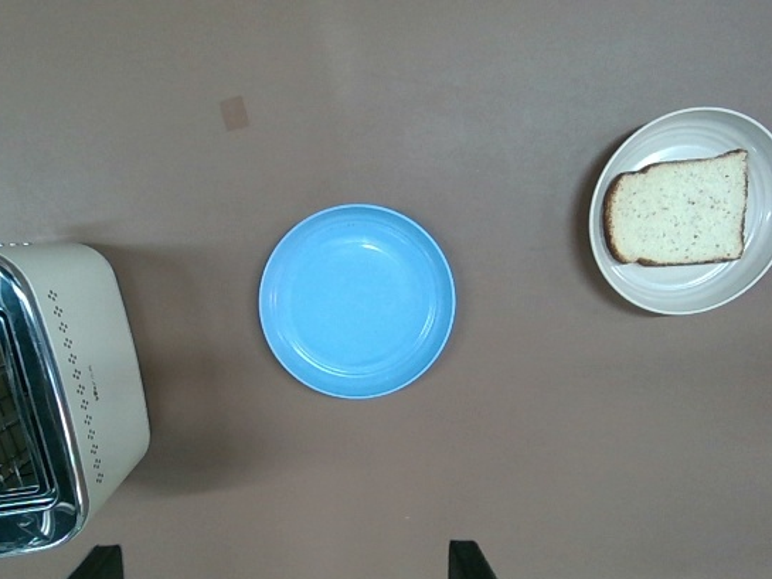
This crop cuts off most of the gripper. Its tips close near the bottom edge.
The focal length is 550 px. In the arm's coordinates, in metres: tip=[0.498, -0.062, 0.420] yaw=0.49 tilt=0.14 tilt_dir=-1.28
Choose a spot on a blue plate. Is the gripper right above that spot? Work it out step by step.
Blue plate: pixel (356, 286)
Where the gripper would land: (325, 315)
Offset right in the image ≈ 0.032 m
Offset up in the image ≈ 0.030 m
Image right, in the arm's axes = (cos(yaw), sin(yaw)) = (cos(0.49), sin(0.49)) = (0.882, 0.471)
Image up, in the arm's axes = (-sin(yaw), cos(yaw)) = (-0.471, 0.882)
Move = offset right × image right + offset up × image up = 0.032 × (0.882, 0.471) + 0.030 × (-0.471, 0.882) = (0.014, 0.042) m
New position = tip + move = (0.498, -0.062) + (0.014, 0.042) = (0.512, -0.020) m
Length of the move = √(0.014² + 0.042²) = 0.044 m
Lined up (within 0.02 m)? 0.044 ≥ 0.02, so no
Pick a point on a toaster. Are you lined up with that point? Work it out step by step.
Toaster: pixel (23, 322)
Where the gripper would land: (325, 315)
Offset right in the image ≈ -0.220 m
Offset up in the image ≈ 0.027 m
Image right, in the arm's axes = (cos(yaw), sin(yaw)) = (cos(0.49), sin(0.49)) = (0.882, 0.471)
Image up, in the arm's axes = (-sin(yaw), cos(yaw)) = (-0.471, 0.882)
Move = offset right × image right + offset up × image up = -0.220 × (0.882, 0.471) + 0.027 × (-0.471, 0.882) = (-0.207, -0.080) m
New position = tip + move = (0.498, -0.062) + (-0.207, -0.080) = (0.291, -0.142) m
Length of the move = √((-0.207)² + (-0.080)²) = 0.222 m
Lined up (within 0.02 m)? 0.222 ≥ 0.02, so no
